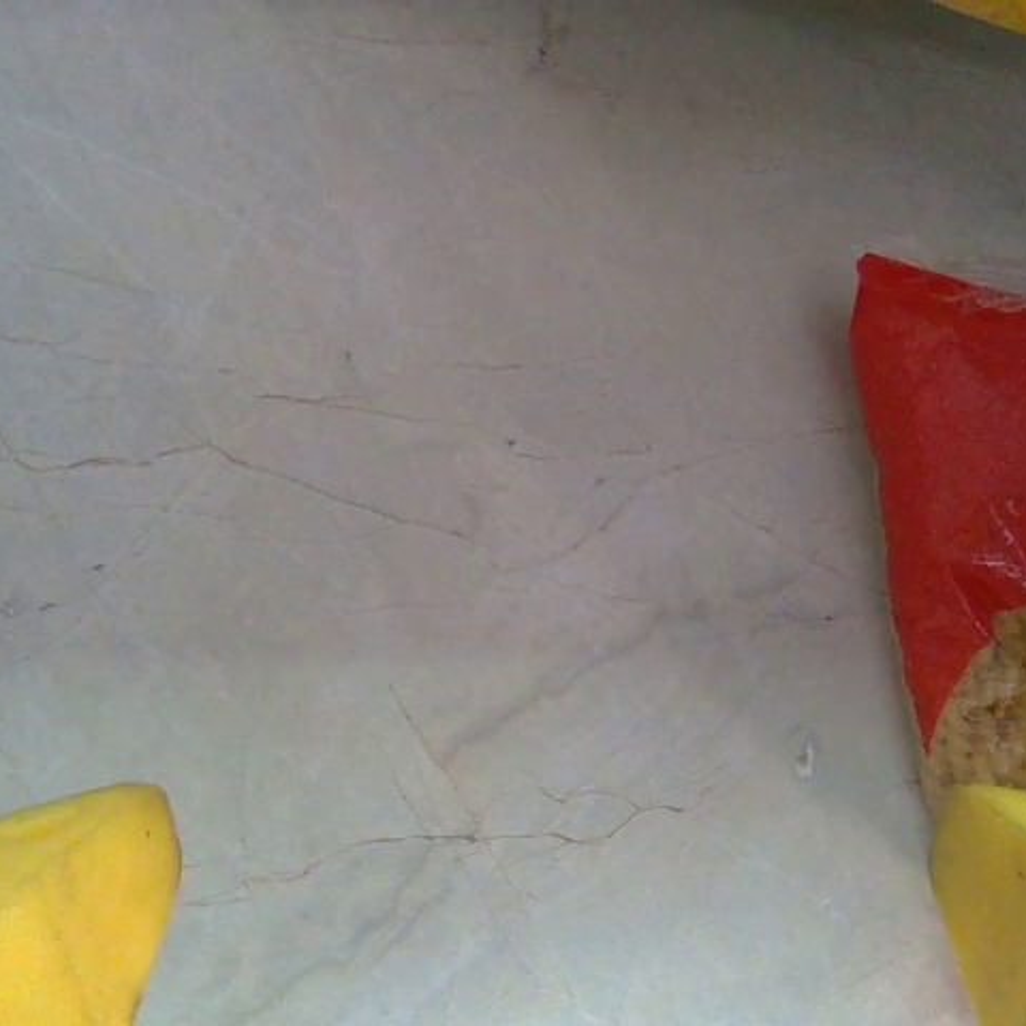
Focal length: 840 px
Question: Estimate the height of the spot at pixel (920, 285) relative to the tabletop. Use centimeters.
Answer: 2.7 cm.

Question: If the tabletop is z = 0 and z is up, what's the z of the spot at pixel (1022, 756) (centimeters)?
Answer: 2.4 cm.

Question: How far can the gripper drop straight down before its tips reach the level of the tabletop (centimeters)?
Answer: 9.6 cm.

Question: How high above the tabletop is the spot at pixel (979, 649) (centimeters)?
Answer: 2.5 cm.

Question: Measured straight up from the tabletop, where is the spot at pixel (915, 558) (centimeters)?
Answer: 1.7 cm.

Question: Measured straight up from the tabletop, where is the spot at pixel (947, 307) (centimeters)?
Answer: 3.1 cm.

